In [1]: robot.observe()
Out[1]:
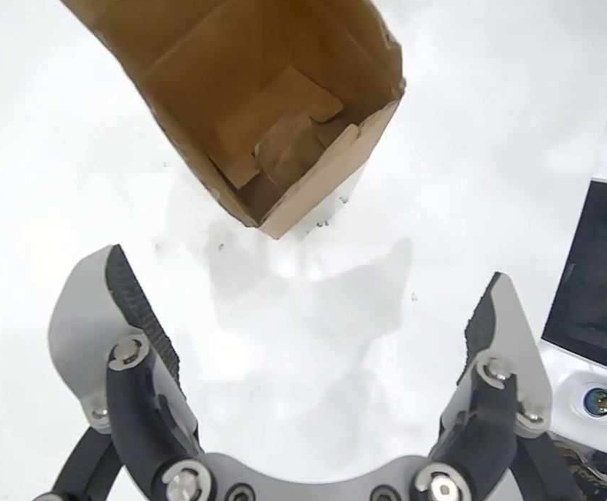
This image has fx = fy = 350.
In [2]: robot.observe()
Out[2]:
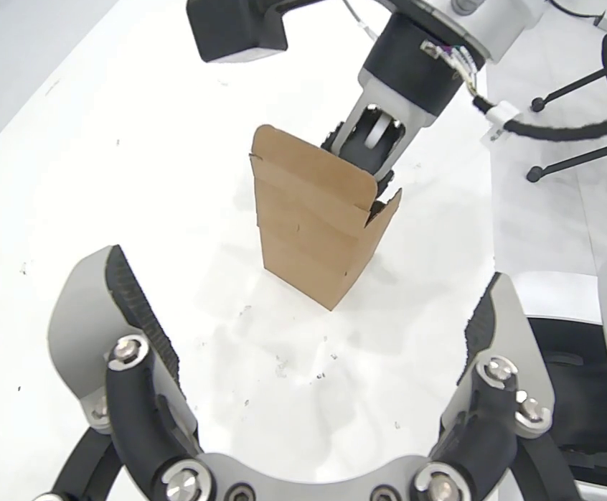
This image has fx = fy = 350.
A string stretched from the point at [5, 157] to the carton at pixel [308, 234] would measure 15 in.
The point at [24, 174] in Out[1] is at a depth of 9 in.
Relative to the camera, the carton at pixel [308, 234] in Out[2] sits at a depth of 10 in.
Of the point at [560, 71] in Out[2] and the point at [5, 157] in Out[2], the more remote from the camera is the point at [560, 71] in Out[2].
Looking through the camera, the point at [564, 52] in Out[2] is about 69 in away.
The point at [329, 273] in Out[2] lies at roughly 11 in from the camera.
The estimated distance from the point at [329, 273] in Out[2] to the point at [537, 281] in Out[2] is 27 in.
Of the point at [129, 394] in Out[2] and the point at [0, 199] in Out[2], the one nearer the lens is the point at [129, 394] in Out[2].
